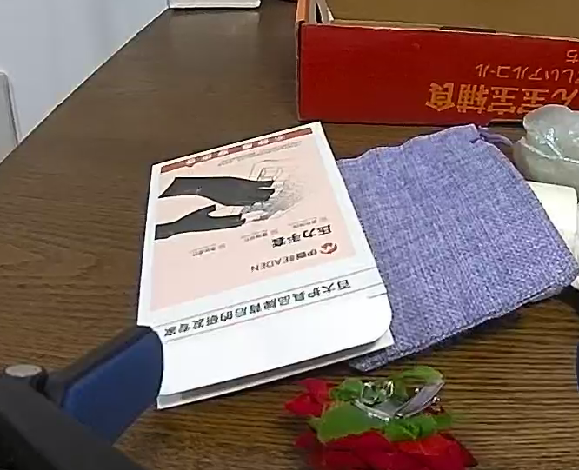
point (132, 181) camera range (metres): 0.375
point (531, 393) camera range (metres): 0.239
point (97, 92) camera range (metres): 0.485
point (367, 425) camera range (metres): 0.183
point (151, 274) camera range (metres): 0.267
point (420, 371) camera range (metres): 0.219
